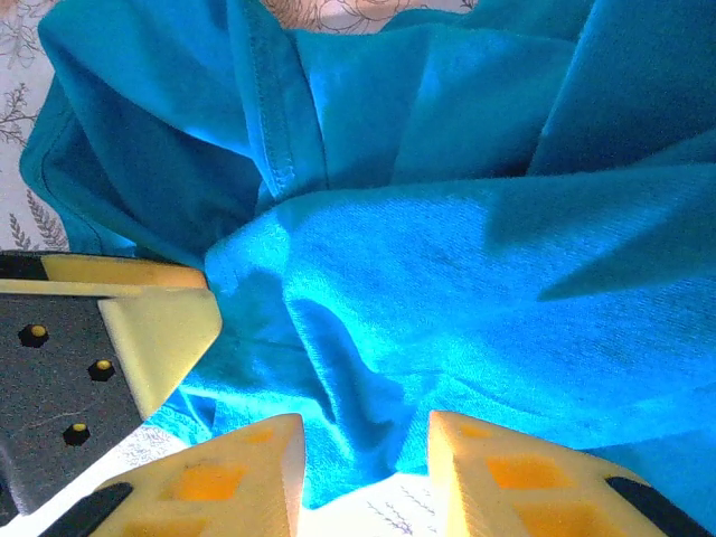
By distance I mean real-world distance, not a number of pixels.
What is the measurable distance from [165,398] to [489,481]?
0.10 m

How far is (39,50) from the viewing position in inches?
7.96

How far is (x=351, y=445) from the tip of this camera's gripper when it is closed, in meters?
0.06

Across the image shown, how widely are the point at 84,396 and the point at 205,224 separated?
0.09 m

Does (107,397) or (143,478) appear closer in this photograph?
(143,478)

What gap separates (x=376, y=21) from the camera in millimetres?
165

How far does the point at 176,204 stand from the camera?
182 millimetres

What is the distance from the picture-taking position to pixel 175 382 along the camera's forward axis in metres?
0.13

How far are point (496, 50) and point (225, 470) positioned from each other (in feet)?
0.39

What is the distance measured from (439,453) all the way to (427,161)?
0.08m

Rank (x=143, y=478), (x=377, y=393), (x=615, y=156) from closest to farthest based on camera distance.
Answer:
(x=143, y=478), (x=615, y=156), (x=377, y=393)

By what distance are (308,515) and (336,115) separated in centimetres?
18.6

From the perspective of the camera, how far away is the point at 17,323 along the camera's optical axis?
0.344 feet

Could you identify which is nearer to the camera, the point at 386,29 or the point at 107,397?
the point at 107,397

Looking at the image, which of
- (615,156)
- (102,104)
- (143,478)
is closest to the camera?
(143,478)

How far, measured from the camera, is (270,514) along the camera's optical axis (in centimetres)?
6.4

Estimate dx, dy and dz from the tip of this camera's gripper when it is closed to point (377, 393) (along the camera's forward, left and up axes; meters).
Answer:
(0.050, -0.004, -0.006)

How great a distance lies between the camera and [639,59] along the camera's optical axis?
0.311 feet

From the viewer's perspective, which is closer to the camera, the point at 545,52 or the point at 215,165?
the point at 545,52

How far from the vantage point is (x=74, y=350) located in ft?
0.37

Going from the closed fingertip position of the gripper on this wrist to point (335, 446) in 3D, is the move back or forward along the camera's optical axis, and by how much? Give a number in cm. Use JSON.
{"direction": "forward", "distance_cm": 5.9}

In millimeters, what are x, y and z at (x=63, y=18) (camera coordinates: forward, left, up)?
(160, 111, 93)

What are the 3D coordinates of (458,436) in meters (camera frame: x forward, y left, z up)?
(0.077, -0.017, -0.030)

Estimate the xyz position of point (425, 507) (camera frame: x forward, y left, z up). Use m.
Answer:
(0.197, -0.029, -0.109)

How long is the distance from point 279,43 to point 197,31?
0.04 m

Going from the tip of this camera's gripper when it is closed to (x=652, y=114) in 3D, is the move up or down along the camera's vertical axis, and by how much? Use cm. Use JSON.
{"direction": "up", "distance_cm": 7.0}

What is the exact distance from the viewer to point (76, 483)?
248 mm
